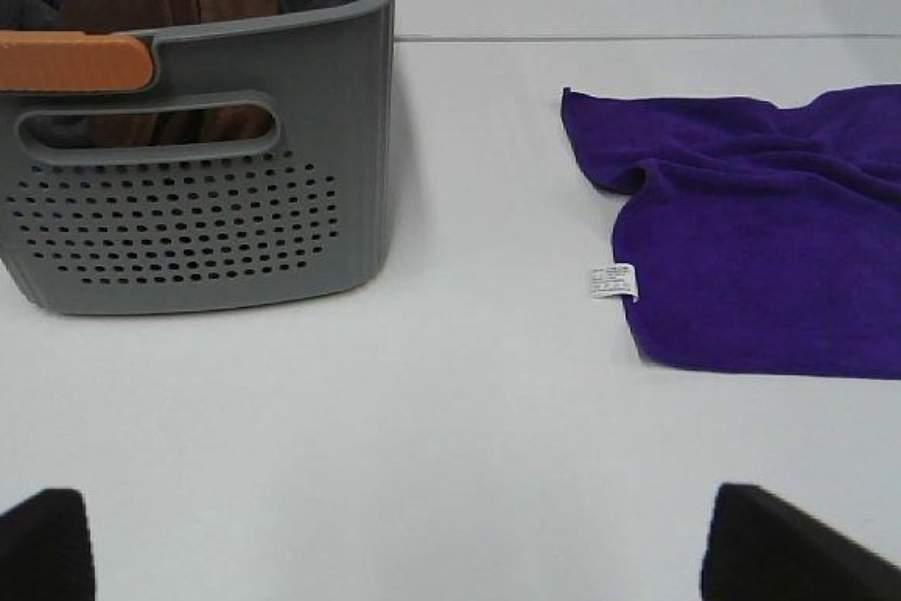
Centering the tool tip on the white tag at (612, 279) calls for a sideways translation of 14.4 cm right.
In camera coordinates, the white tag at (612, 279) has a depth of 50.1 cm.
